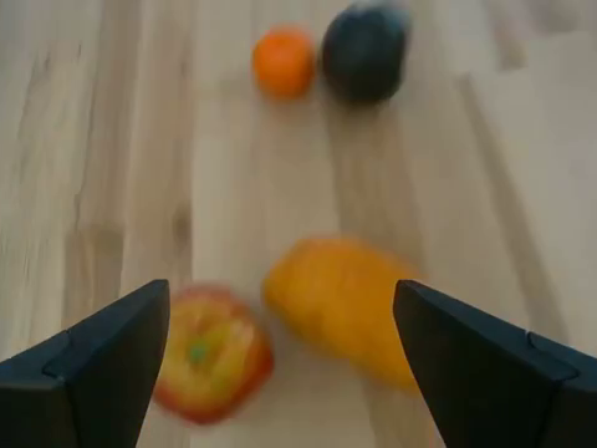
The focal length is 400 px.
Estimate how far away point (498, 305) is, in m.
0.216
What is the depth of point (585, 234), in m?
0.225
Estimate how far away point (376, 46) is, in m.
0.227
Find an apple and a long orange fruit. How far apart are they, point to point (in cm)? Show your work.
Apple: pixel (210, 352), depth ≈ 17.0 cm
Long orange fruit: pixel (343, 305), depth ≈ 17.7 cm
Gap across the image ≈ 6.1 cm
Depth gap = 17.7 − 17.0 = 0.7 cm
Total distance = √(gap across the image² + depth gap²) = √(6.1² + 0.7²) = 6.1 cm
